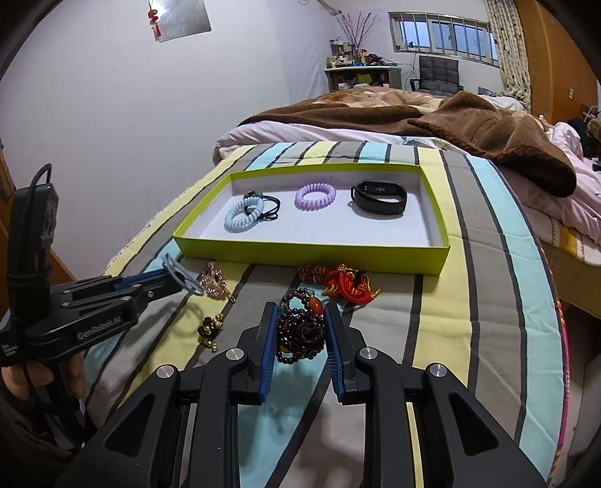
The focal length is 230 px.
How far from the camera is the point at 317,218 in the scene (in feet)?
0.83

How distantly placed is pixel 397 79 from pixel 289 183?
2461mm

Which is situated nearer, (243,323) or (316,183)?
(243,323)

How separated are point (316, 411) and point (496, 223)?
268mm

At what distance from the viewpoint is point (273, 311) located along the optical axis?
0.11 metres

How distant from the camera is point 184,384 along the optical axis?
0.06 metres

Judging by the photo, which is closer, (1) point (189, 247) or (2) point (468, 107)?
(1) point (189, 247)

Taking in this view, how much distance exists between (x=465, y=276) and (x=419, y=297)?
2.09 inches

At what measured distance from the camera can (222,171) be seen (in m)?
0.43

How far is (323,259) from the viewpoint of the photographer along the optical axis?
192mm

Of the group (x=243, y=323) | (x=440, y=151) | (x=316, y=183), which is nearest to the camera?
(x=243, y=323)

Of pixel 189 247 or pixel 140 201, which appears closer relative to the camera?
pixel 189 247

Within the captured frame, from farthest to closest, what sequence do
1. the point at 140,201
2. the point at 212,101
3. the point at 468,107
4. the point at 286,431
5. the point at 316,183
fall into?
the point at 212,101 > the point at 140,201 > the point at 468,107 > the point at 316,183 > the point at 286,431

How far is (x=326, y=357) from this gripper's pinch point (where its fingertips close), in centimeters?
4.4

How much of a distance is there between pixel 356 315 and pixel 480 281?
118 mm

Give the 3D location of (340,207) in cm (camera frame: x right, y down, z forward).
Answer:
(4.8, -5.2, 26.2)

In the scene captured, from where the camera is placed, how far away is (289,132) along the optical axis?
638 mm

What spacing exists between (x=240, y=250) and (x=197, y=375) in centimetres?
15.3

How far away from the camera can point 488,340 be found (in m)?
0.12

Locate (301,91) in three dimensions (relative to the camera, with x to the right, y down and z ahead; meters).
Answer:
(0.023, -1.480, 1.755)

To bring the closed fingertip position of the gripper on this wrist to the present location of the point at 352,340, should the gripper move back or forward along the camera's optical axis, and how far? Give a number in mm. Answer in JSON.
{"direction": "back", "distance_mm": 41}

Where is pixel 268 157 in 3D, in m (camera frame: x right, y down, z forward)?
(-0.061, -0.189, 0.429)

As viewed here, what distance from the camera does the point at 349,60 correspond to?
6.006ft

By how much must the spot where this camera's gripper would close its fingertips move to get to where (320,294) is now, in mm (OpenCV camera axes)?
(16, -2, 57)

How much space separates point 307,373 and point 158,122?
4.559ft

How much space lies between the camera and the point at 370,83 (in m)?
1.87

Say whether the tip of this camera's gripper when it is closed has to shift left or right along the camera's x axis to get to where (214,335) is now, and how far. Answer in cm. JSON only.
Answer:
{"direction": "left", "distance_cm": 7.1}
